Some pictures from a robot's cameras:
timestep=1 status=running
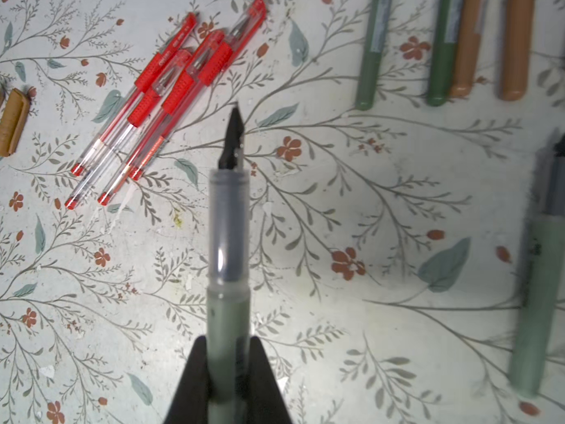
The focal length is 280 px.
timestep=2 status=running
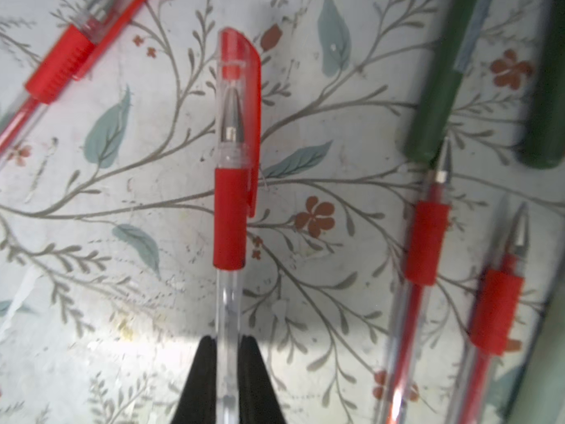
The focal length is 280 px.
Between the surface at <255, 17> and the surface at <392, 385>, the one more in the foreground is the surface at <255, 17>.
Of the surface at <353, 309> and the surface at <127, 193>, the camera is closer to the surface at <127, 193>.
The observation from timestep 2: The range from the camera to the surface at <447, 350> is 5.2 inches.
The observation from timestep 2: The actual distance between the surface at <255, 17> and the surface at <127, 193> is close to 3.3 inches.
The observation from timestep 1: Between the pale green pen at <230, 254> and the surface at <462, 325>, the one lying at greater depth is the surface at <462, 325>.
